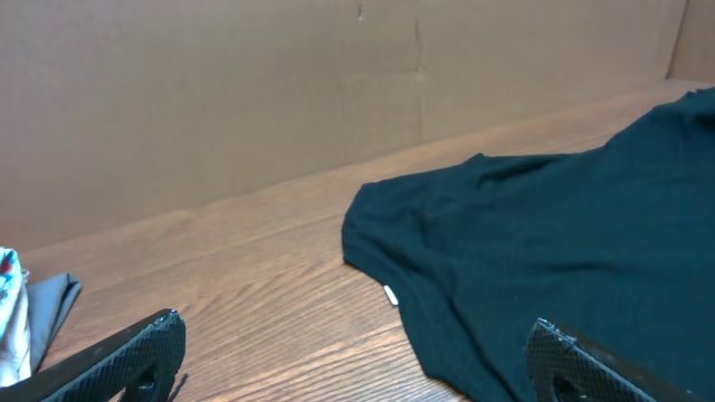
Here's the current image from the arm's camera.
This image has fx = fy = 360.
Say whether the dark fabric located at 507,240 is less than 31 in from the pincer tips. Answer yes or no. Yes
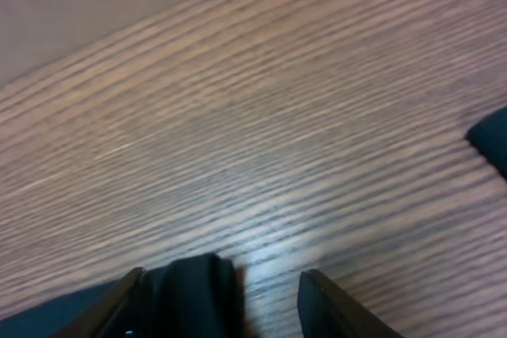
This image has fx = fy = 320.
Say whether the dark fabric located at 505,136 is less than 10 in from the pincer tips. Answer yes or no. Yes
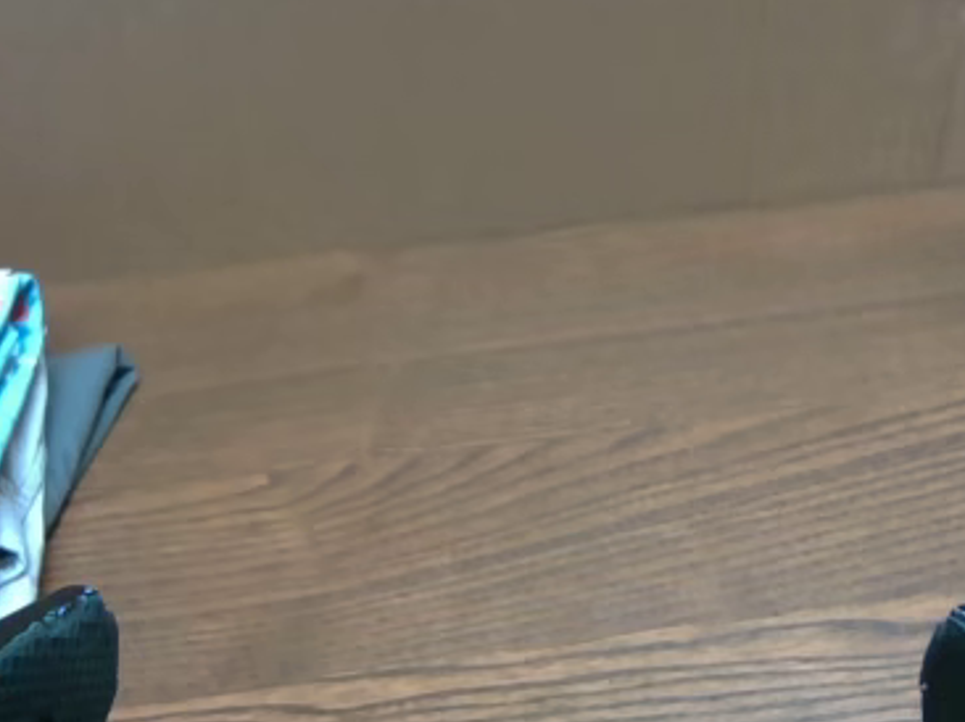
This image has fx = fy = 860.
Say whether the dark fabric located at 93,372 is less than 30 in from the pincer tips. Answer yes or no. Yes
